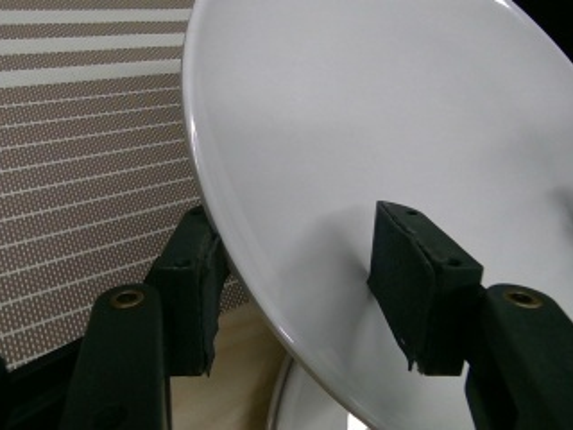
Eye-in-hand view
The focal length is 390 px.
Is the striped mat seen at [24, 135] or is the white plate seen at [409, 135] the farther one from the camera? the striped mat
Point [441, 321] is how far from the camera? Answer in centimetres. 7.3 centimetres
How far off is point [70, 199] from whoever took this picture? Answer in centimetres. 18.8 centimetres
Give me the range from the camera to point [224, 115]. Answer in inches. 3.7 inches
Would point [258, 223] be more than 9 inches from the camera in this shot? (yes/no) no
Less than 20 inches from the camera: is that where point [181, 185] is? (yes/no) yes
